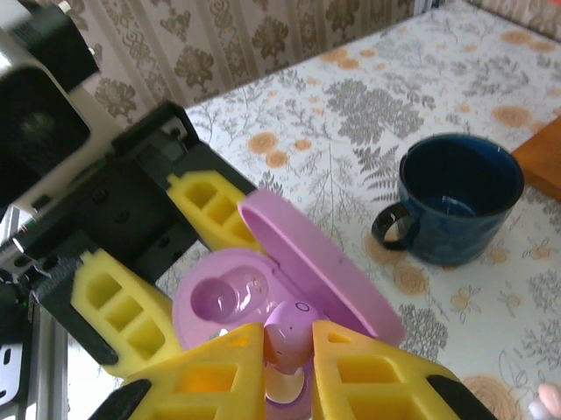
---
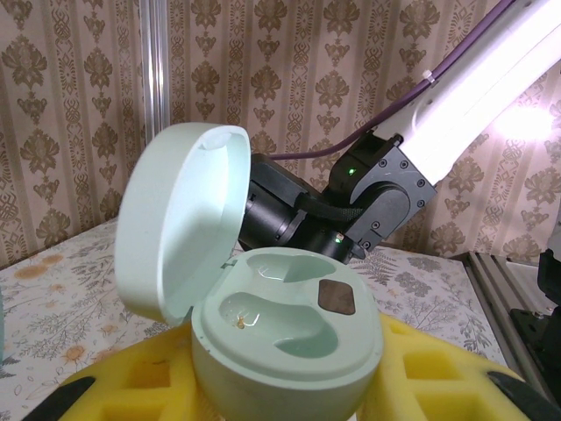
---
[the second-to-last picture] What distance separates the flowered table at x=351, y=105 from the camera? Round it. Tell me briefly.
Estimated at 47 centimetres.

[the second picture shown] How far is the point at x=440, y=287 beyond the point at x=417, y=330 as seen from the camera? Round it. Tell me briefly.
The point at x=440, y=287 is 49 centimetres farther back.

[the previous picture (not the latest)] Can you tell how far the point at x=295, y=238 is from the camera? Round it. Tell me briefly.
I'd say 9 centimetres.

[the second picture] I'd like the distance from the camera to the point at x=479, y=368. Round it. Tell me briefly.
6 centimetres from the camera.

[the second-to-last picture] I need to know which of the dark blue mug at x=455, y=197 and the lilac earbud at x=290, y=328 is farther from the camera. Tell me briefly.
The dark blue mug is more distant.

